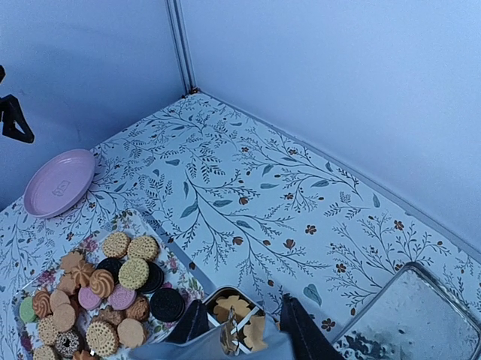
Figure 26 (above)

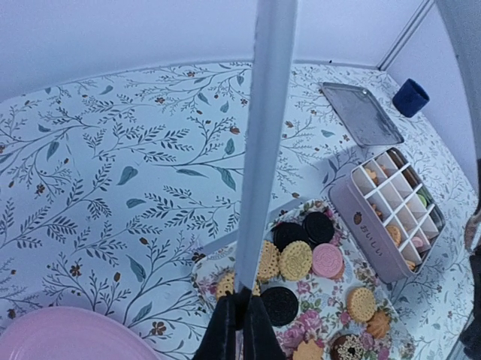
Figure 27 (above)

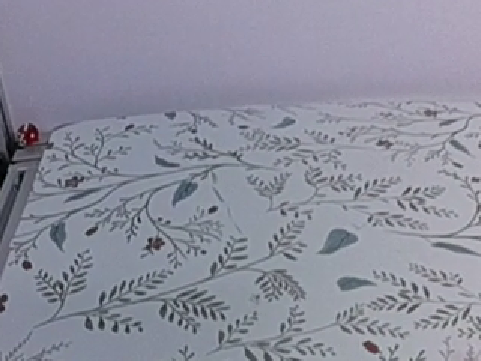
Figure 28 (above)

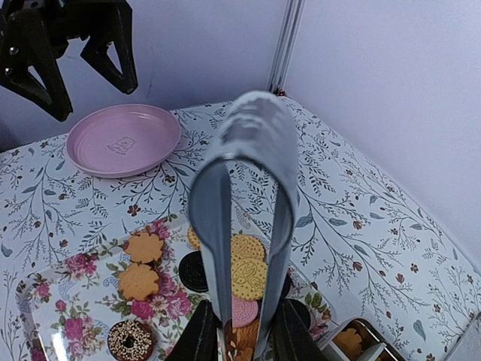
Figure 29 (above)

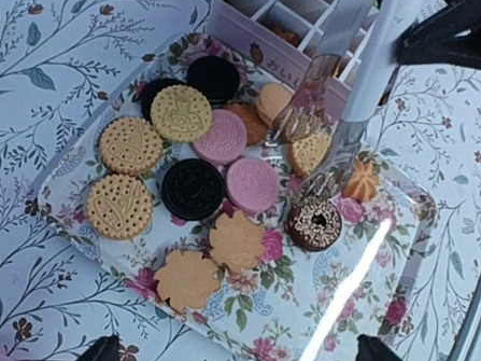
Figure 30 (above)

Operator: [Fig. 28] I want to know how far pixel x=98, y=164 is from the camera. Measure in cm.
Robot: 41.0 cm
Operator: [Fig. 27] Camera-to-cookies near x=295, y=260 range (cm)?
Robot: 27.8 cm
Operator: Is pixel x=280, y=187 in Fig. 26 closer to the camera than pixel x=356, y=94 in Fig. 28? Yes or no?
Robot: yes
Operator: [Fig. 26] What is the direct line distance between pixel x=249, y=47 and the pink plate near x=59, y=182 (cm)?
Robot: 51.0 cm
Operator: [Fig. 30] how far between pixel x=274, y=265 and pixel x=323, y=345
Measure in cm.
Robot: 7.6 cm
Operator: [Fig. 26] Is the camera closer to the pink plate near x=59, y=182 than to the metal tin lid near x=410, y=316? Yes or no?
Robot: no
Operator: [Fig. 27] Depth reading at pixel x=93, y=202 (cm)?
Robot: 26.7 cm
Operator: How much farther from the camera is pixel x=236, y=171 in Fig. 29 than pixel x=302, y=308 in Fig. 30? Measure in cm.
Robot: 13.3 cm
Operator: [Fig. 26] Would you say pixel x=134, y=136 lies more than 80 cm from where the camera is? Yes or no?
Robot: no
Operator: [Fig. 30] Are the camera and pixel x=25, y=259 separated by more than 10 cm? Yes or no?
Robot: yes
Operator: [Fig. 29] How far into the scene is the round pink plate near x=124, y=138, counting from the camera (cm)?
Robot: 41.0 cm
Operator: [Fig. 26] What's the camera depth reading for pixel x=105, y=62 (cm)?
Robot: 53.7 cm
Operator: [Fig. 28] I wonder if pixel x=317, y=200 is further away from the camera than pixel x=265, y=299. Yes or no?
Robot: yes
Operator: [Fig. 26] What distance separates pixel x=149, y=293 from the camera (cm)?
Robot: 30.2 cm
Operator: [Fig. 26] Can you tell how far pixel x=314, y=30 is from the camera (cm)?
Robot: 35.2 cm
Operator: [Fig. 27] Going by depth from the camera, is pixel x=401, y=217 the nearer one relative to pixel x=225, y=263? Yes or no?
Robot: no
